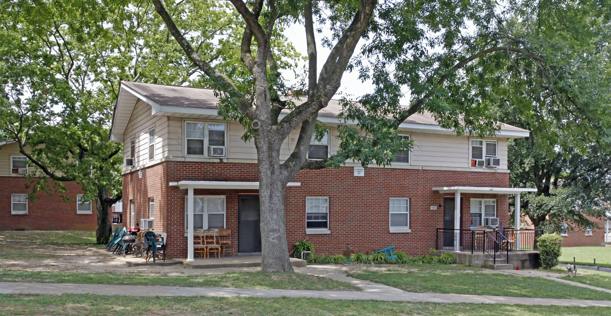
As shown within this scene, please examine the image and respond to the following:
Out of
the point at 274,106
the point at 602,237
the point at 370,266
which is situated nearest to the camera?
the point at 274,106

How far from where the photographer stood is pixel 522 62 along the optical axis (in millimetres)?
16109

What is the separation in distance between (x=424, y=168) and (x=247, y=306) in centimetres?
1290

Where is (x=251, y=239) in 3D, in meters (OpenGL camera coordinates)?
(-1.84, -2.79, -18.11)

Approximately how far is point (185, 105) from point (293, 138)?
4063 millimetres

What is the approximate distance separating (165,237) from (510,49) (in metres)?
11.8

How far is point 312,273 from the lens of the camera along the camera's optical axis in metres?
14.9

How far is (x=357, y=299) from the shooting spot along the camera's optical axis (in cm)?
1056

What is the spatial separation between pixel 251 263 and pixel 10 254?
8.81 meters

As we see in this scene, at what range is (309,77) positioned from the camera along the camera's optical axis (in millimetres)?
14641

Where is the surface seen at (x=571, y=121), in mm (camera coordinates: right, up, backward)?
(7243, 986, -14367)

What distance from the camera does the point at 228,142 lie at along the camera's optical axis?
1764 centimetres

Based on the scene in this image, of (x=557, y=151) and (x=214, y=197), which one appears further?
(x=557, y=151)

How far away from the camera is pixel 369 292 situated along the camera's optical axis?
38.7ft

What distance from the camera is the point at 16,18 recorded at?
51.4 ft

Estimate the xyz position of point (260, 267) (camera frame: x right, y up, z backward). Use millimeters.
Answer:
(-1271, -3108, -14977)

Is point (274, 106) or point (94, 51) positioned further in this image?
point (94, 51)

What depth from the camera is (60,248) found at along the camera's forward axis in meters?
22.0

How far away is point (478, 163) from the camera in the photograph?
2152cm

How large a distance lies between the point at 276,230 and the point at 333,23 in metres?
6.88

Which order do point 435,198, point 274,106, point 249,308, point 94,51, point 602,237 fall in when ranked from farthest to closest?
point 602,237 > point 94,51 > point 435,198 > point 274,106 > point 249,308

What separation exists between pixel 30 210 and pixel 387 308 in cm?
3148

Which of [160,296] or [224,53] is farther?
[224,53]
